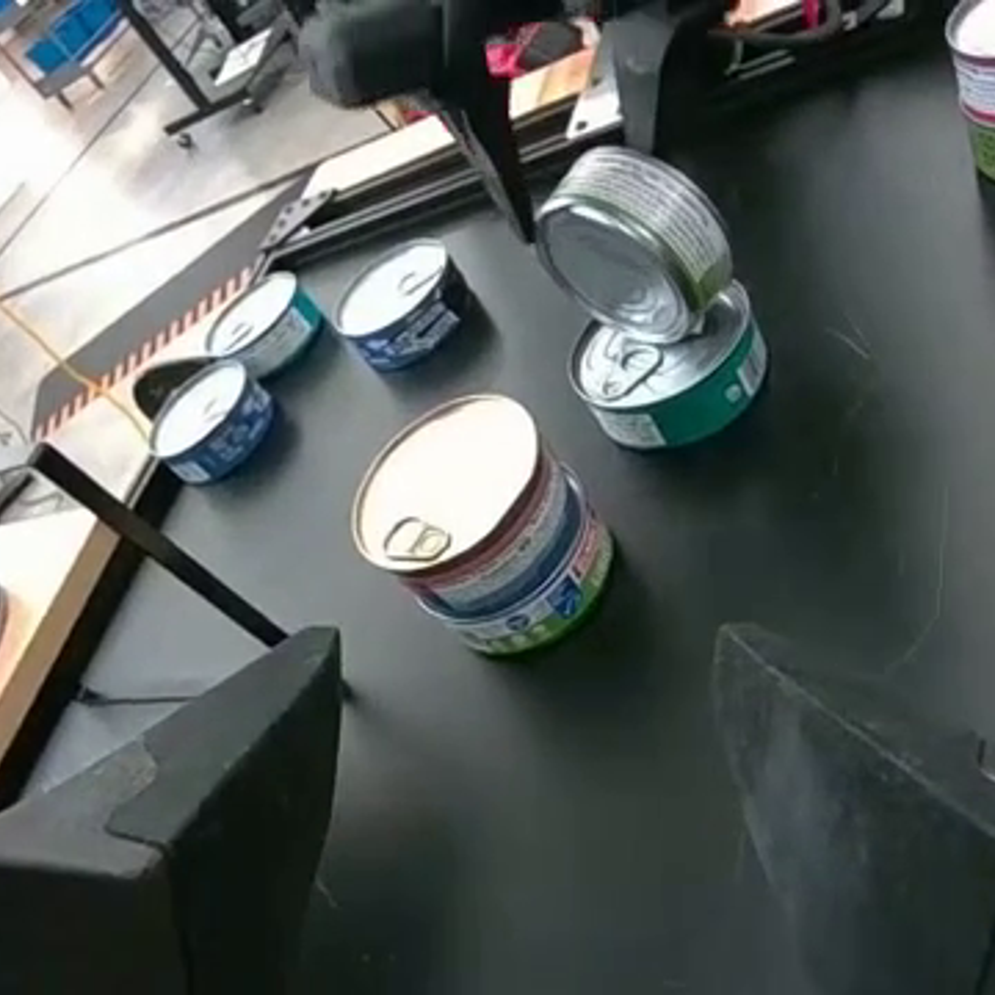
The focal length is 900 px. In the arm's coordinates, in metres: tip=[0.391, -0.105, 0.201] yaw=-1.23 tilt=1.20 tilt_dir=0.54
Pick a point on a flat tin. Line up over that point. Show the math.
Flat tin: pixel (670, 385)
Where the gripper would land: below the image
Gap right in the image ~ 0.010 m
Gap up in the image ~ 0.246 m
Image right, in the arm's axes = (cos(yaw), sin(yaw)) = (cos(-1.23), sin(-1.23)) = (0.334, -0.942)
Image up, in the arm's axes = (-sin(yaw), cos(yaw)) = (0.942, 0.334)
Move = gap right * image right + gap up * image up = 0.010 * (0.334, -0.942) + 0.246 * (0.942, 0.334) = (0.235, 0.073) m
New position = tip + move = (0.391, -0.105) + (0.235, 0.073) = (0.626, -0.032) m
Distance to move = sqrt(0.235**2 + 0.073**2) = 0.246 m
Already lined up (within 0.02 m)? 0.246 >= 0.02, so no
